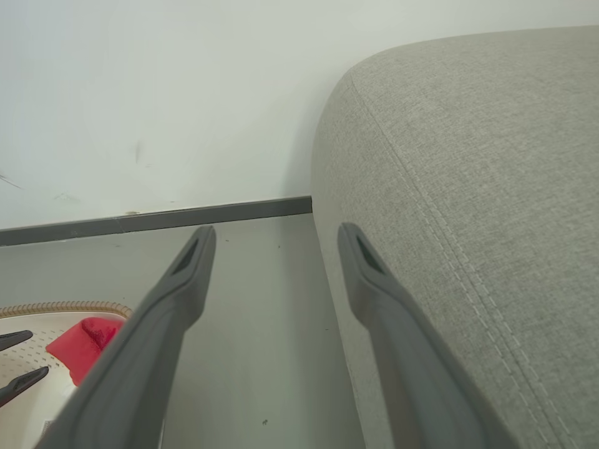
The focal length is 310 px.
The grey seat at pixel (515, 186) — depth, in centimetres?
17.1
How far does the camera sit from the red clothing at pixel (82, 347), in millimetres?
279
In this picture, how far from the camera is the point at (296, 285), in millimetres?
515
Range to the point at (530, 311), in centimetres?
13.9
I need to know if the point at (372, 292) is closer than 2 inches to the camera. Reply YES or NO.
NO
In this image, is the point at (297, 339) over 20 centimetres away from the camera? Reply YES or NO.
YES
